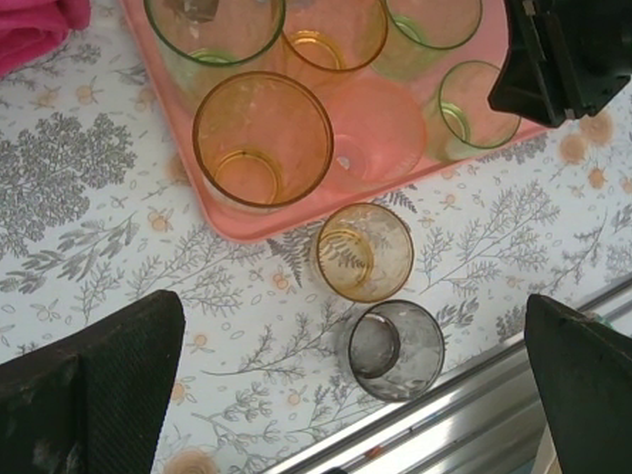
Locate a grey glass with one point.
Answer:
(394, 349)

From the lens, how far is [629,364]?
0.091 meters

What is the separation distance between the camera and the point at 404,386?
41.8 cm

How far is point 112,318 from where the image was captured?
12.2cm

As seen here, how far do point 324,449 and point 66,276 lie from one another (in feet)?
0.802

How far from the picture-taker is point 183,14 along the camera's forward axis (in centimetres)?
39.2

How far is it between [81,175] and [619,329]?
507 millimetres

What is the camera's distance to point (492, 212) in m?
0.513

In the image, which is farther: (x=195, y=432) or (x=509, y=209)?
(x=509, y=209)

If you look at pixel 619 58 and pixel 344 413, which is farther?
pixel 344 413

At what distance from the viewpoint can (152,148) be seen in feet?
1.496

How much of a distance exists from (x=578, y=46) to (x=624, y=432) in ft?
1.004

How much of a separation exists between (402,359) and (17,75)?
0.375m

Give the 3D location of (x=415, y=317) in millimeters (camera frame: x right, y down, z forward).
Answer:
(75, 61, 417)

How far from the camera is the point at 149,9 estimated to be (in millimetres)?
327

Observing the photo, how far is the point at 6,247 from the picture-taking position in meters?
0.425

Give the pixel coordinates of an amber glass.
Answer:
(364, 253)

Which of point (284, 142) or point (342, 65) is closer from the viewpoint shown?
point (284, 142)

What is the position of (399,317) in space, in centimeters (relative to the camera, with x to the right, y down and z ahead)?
(6.6, 6.3, 43.3)
